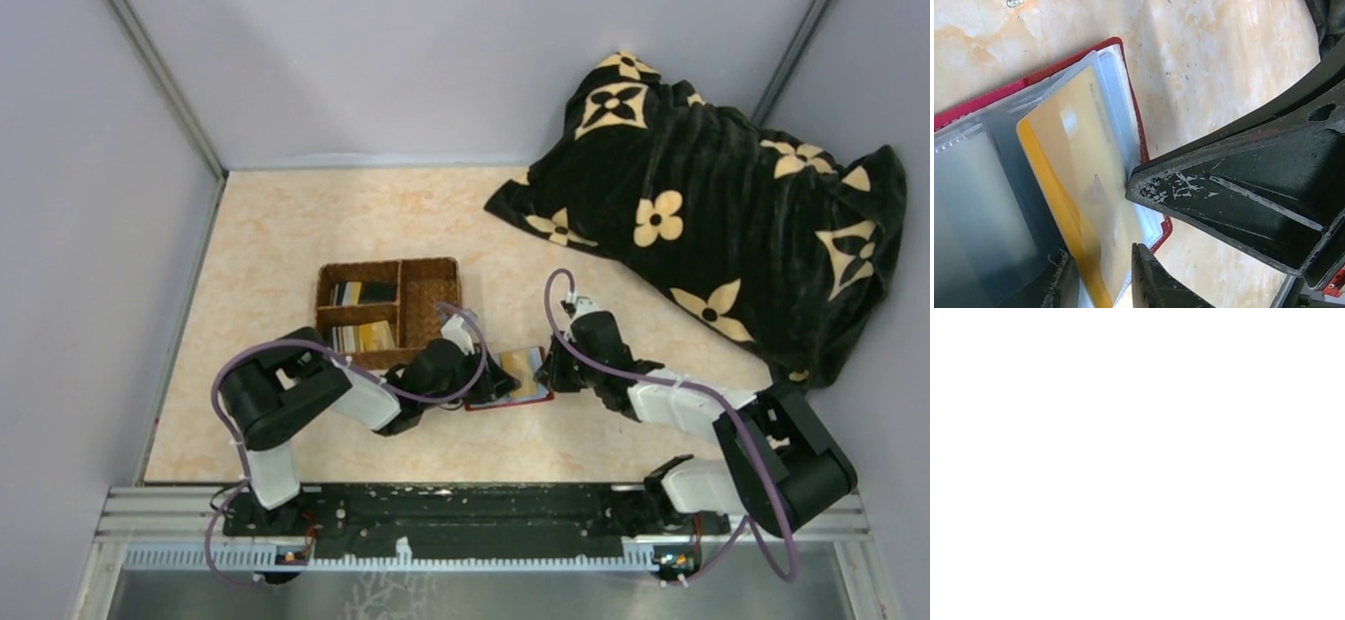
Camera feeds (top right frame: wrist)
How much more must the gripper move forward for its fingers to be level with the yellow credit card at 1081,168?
2.0 centimeters
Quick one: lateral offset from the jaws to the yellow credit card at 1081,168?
0.8 centimeters to the left
